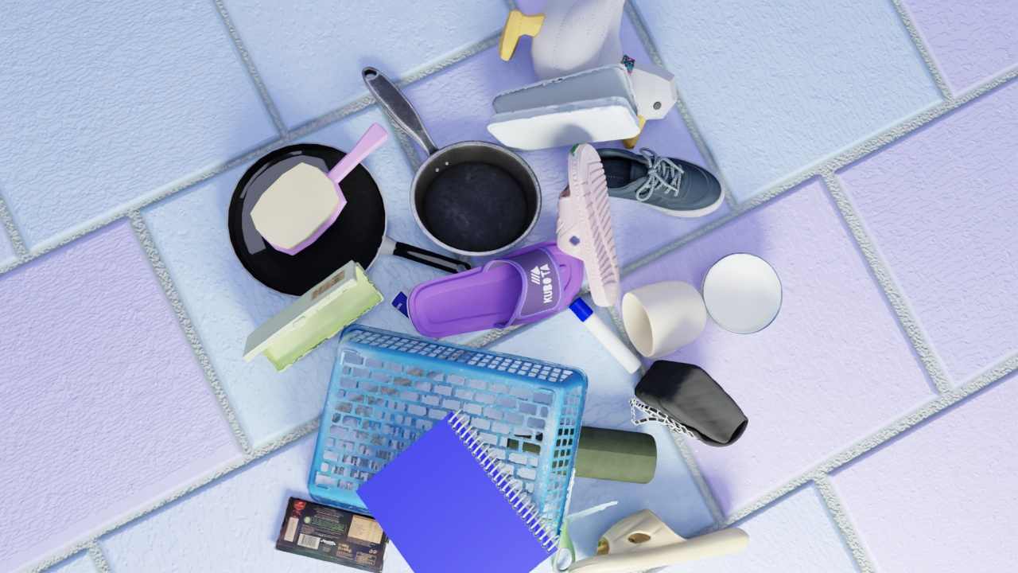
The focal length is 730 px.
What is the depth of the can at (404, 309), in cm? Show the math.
Edges: (402, 288), (439, 339)
Physical size across the line of sight ≈ 9.1 cm
Apparent size = √((439 − 402)² + (339 − 288)²) = 63 px
Distance from the camera = focal length × physical size ÷ apparent size = 730 × 9.1 ÷ 63 = 105.4 cm
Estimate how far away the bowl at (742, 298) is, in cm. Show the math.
Edges: (701, 293), (782, 293)
Physical size across the line of sight ≈ 11.9 cm
Apparent size = 782 − 701 = 81 px
Distance from the camera = focal length × physical size ÷ apparent size = 730 × 11.9 ÷ 81 = 107.2 cm
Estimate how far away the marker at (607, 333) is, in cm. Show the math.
Edges: (573, 301), (637, 370)
Physical size across the line of sight ≈ 13.9 cm
Apparent size = √((637 − 573)² + (370 − 301)²) = 94 px
Distance from the camera = focal length × physical size ÷ apparent size = 730 × 13.9 ÷ 94 = 107.9 cm
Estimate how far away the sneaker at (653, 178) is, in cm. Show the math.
Edges: (601, 161), (724, 198)
Physical size across the line of sight ≈ 18.8 cm
Apparent size = √((724 − 601)² + (198 − 161)²) = 128 px
Distance from the camera = focal length × physical size ÷ apparent size = 730 × 18.8 ÷ 128 = 107.2 cm
